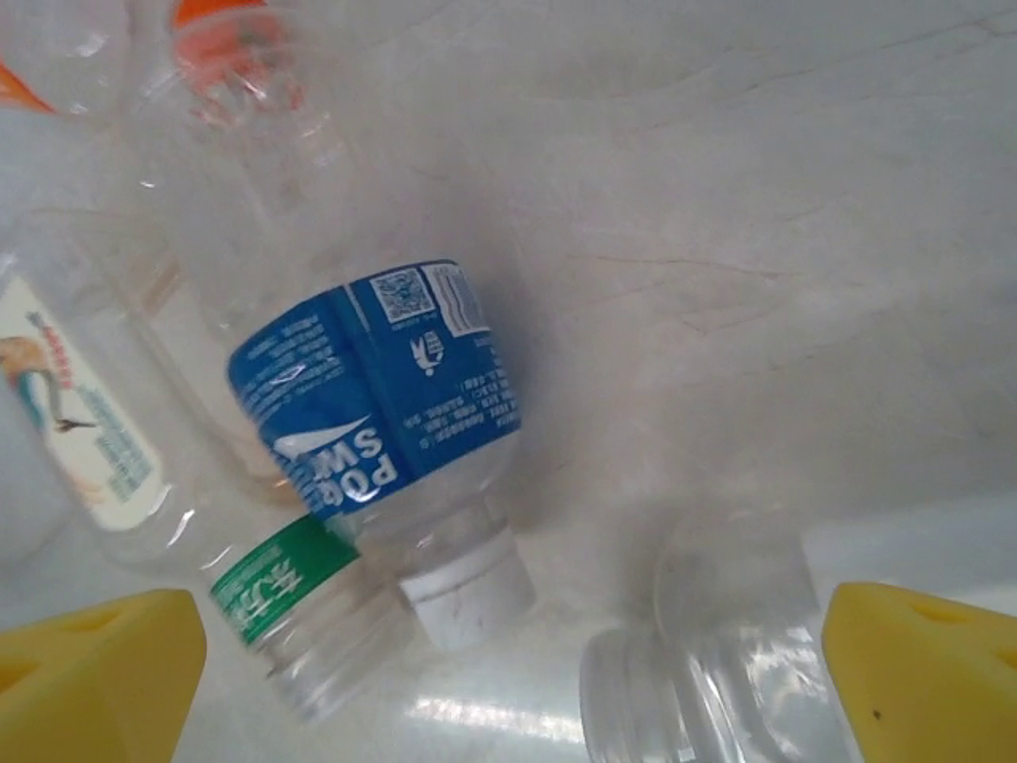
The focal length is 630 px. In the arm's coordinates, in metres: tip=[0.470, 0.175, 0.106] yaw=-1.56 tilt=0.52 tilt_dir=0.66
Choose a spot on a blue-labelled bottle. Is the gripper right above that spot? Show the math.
Blue-labelled bottle: at (382, 398)
Spot straight below the gripper: (613, 489)
Gap right in the image ≈ -0.041 m
Gap up in the image ≈ 0.030 m
Image right, in the arm's axes = (cos(yaw), sin(yaw)) = (cos(-1.56), sin(-1.56)) = (0.011, -1.000)
Image up, in the arm's axes = (-sin(yaw), cos(yaw)) = (1.000, 0.011)
Move = gap right × image right + gap up × image up = -0.041 × (0.011, -1.000) + 0.030 × (1.000, 0.011) = (0.030, 0.041) m
Goal = tip + move = (0.470, 0.175) + (0.030, 0.041) = (0.500, 0.216) m
Distance to move = √(0.030² + 0.041²) = 0.051 m
Lined up (within 0.02 m)? 0.051 ≥ 0.02, so no
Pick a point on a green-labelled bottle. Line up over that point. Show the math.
Green-labelled bottle: at (272, 590)
Spot straight below the gripper: (613, 489)
Gap right in the image ≈ -0.083 m
Gap up in the image ≈ -0.023 m
Image right, in the arm's axes = (cos(yaw), sin(yaw)) = (cos(-1.56), sin(-1.56)) = (0.011, -1.000)
Image up, in the arm's axes = (-sin(yaw), cos(yaw)) = (1.000, 0.011)
Move = gap right × image right + gap up × image up = -0.083 × (0.011, -1.000) + (-0.023) × (1.000, 0.011) = (-0.024, 0.083) m
Goal = tip + move = (0.470, 0.175) + (-0.024, 0.083) = (0.446, 0.258) m
Distance to move = √((-0.024)² + 0.083²) = 0.086 m
Already lined up (within 0.02 m)? 0.086 ≥ 0.02, so no
